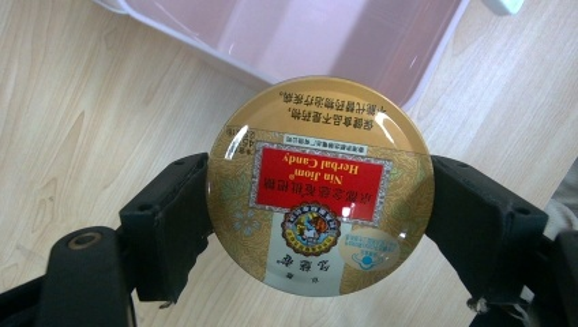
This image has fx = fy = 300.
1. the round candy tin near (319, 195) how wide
6.7 cm.
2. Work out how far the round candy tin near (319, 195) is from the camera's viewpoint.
8.7 cm.
